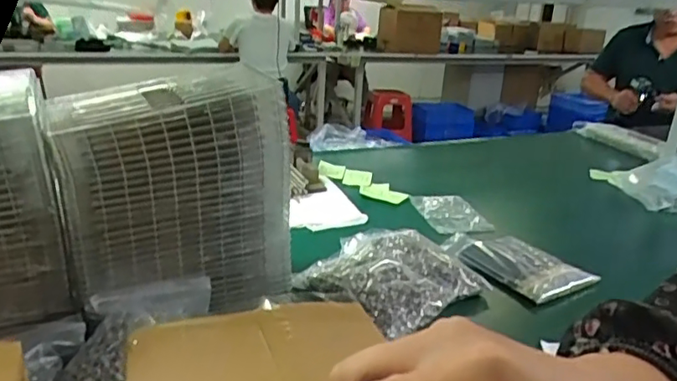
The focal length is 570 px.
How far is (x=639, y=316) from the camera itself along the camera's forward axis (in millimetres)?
247

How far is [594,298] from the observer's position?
112.5 cm

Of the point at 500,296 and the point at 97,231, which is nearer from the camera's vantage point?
the point at 97,231

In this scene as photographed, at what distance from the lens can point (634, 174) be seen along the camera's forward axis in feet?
6.602

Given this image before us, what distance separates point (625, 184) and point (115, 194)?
189.7 cm

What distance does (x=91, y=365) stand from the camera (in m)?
0.639

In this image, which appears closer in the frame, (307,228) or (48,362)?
(48,362)

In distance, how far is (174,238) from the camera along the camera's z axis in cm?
79.5

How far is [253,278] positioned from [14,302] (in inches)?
12.89

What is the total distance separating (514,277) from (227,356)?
2.762ft

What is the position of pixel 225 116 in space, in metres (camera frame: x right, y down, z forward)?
(-0.151, -0.099, 0.758)

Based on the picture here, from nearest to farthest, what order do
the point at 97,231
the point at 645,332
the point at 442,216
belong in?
the point at 645,332 → the point at 97,231 → the point at 442,216

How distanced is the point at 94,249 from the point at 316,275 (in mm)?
387

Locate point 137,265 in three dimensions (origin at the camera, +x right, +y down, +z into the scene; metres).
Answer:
(-0.276, 0.103, 0.775)

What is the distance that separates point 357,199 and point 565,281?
2.108ft

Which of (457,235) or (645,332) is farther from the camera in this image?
(457,235)

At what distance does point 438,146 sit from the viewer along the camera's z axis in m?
2.912

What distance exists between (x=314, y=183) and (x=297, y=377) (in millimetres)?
1250

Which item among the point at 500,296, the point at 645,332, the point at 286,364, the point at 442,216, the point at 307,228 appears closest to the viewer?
the point at 645,332

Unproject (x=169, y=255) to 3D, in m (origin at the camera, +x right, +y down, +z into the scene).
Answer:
(-0.240, 0.093, 0.800)

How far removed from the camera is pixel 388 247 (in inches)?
44.95

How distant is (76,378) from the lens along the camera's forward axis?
62.8cm

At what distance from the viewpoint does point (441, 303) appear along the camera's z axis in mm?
909
